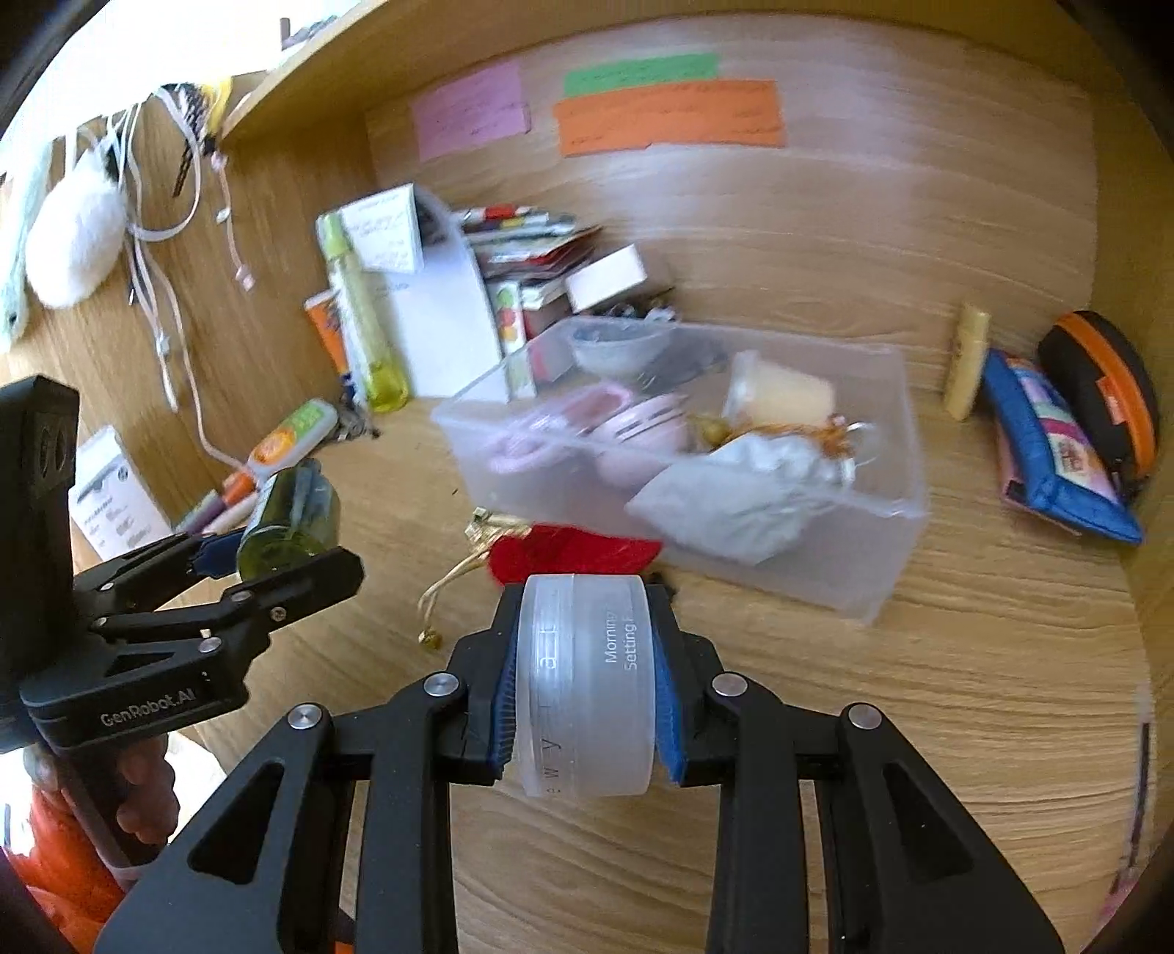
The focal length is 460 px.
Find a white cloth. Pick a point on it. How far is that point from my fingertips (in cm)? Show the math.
Where the fingertips would meet: at (583, 612), depth ≈ 12.9 cm
White cloth: at (743, 511), depth ≈ 18.5 cm
Ahead = object depth - fingertip depth = 18.5 - 12.9 = 5.6 cm
Right of the fingertips ≈ 6.9 cm
Down from the fingertips ≈ -2.6 cm
Total distance = √(ahead² + right² + down²) = √(5.6² + 6.9² + (-2.6)²) = 9.3 cm
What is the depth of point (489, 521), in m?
0.286
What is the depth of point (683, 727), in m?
0.068
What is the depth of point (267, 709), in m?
0.186
